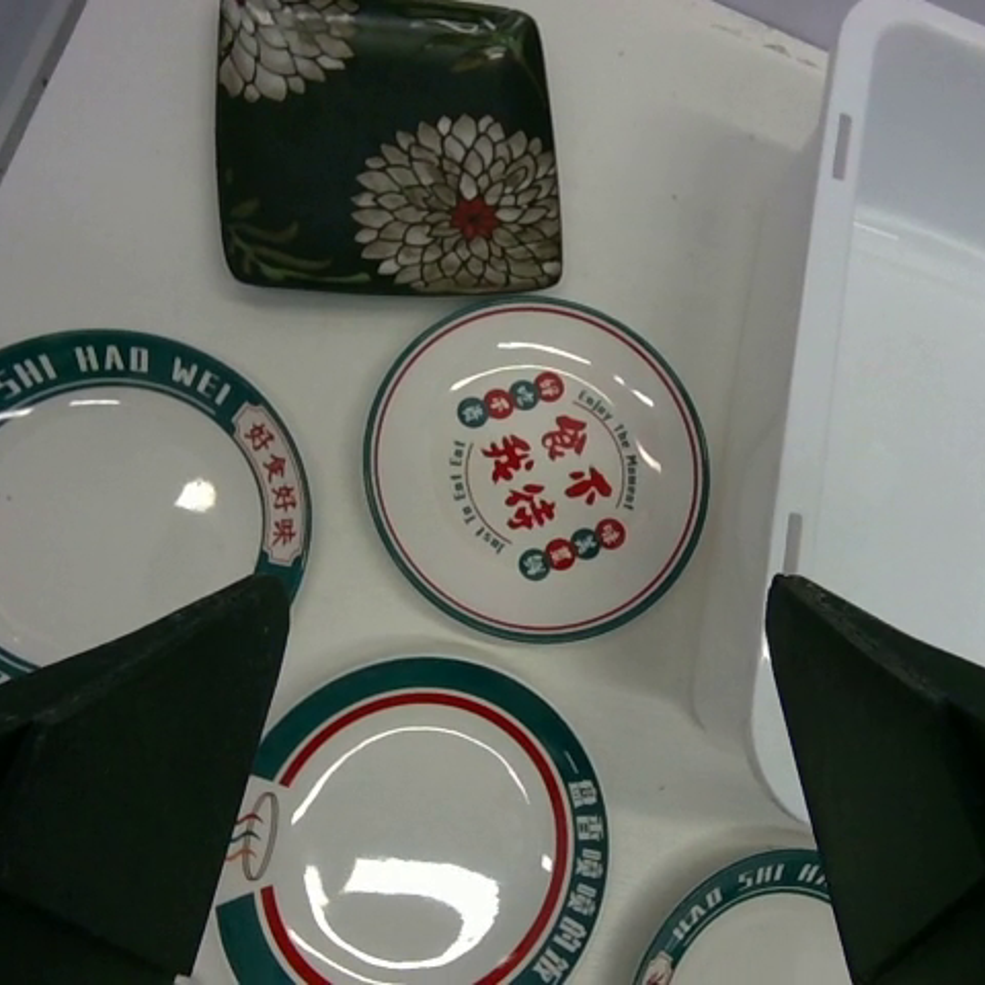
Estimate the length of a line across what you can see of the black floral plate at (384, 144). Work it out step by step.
True size ≈ 19.8 cm
Edge pixels: (216, 147), (555, 147)
Apparent size = 555 - 216 = 339 px
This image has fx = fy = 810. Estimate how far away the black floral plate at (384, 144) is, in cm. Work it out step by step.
Distance = focal length * true size / apparent size = 810 * 19.8 / 339 = 47.3 cm
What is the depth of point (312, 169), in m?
0.458
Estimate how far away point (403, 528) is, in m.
0.440
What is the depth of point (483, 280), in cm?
46.9
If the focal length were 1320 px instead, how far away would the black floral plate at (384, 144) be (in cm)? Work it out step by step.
Distance = focal length * true size / apparent size = 1320 * 19.8 / 339 = 77.1 cm
